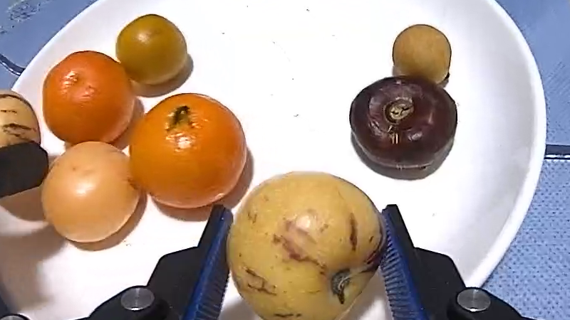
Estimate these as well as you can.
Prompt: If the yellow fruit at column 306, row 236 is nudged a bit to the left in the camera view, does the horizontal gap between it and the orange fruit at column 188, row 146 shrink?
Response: yes

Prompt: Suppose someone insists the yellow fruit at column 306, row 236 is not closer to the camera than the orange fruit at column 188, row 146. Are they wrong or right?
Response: wrong

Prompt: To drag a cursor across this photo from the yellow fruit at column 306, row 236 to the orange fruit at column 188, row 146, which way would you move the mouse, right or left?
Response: left

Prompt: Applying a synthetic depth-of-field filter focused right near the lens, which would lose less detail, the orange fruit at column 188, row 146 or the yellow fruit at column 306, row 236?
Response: the yellow fruit

